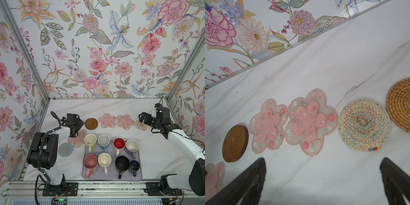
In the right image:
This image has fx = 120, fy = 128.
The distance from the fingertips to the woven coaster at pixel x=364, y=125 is 17 cm.
